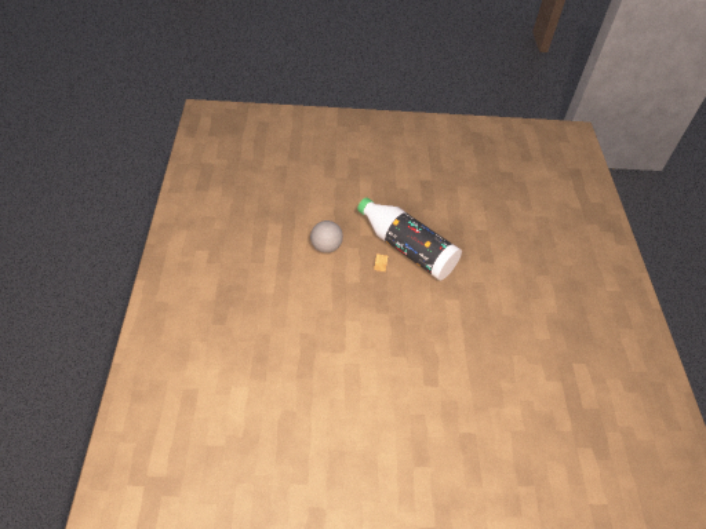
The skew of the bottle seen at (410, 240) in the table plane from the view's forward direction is 52°.
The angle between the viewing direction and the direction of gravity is 40°.
